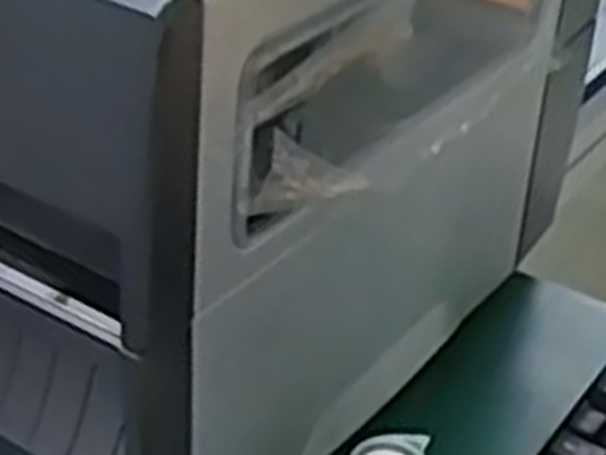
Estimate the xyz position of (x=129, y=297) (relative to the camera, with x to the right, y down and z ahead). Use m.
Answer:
(-0.061, 0.025, 0.432)

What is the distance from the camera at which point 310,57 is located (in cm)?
45.3

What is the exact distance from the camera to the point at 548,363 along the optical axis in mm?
750

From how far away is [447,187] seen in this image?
630 mm

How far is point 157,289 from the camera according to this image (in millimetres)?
434

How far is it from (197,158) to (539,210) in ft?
1.403

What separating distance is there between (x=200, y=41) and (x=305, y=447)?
0.903ft

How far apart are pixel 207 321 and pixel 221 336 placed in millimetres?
17

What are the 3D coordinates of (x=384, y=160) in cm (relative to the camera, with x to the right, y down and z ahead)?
(3.7, -3.0, 56.0)

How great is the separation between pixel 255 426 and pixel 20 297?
4.73 inches

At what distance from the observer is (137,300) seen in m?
0.432

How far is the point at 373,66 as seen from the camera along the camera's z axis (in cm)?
68.7

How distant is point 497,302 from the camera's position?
0.777 m

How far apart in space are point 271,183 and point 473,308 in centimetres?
33.0

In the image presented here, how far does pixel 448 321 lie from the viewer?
718 millimetres

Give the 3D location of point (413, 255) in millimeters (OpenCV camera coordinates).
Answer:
(56, 14, 630)

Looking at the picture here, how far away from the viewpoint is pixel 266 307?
0.514 meters
